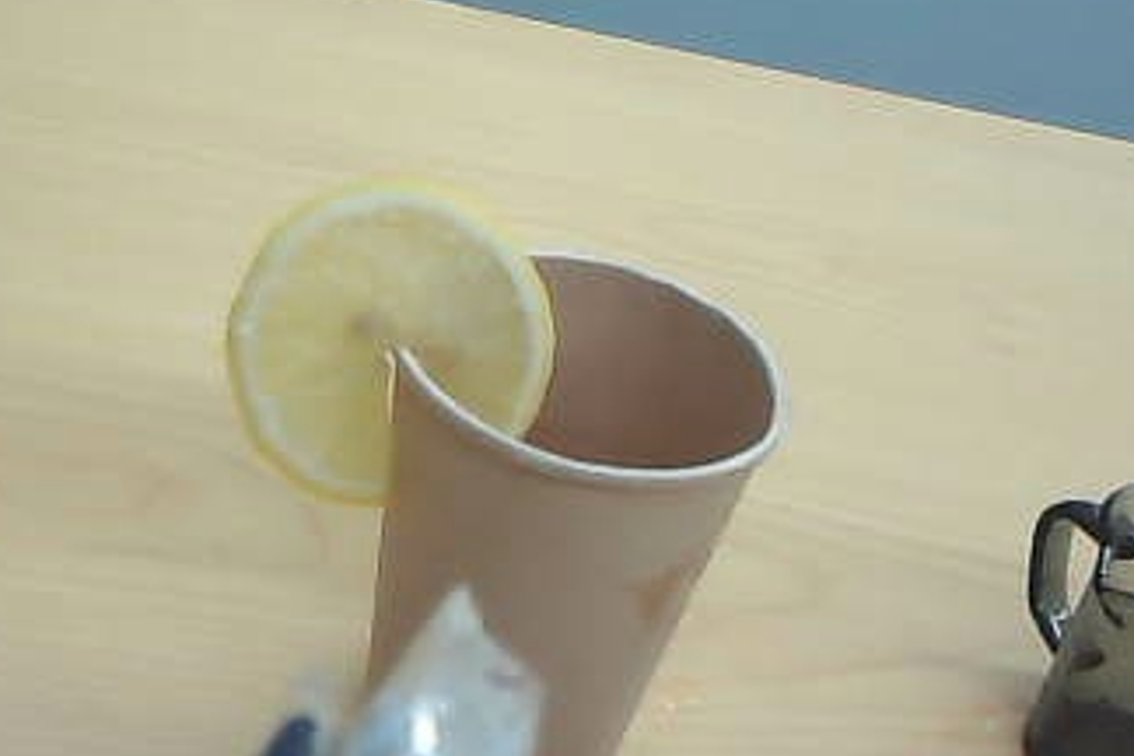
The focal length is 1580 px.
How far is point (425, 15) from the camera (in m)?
0.70
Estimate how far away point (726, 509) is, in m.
0.27
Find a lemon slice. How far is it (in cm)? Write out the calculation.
Pixel: (379, 267)
Edges: (238, 405), (529, 260)
Size in the image = √((529 − 238)² + (405 − 260)²) = 325 px
Real size ≈ 5.9 cm
Depth = focal length × real size / size in the image = 1580 × 5.9 / 325 = 28.7 cm
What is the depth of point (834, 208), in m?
0.61
